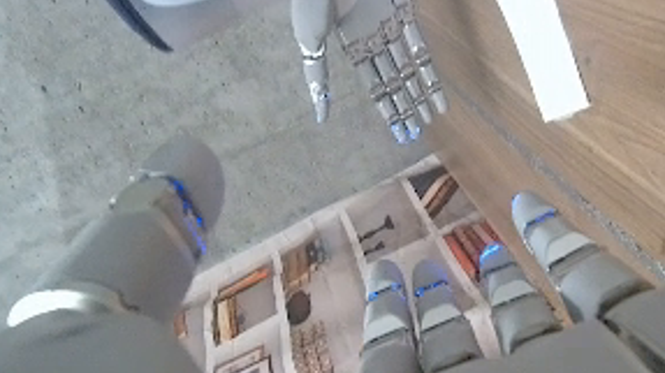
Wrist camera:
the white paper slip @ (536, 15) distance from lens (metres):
0.439
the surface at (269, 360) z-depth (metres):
0.888
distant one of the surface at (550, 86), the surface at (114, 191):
surface at (114, 191)
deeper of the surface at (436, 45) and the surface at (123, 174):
surface at (123, 174)
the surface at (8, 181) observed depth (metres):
1.052
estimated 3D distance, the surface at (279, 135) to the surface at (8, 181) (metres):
0.464
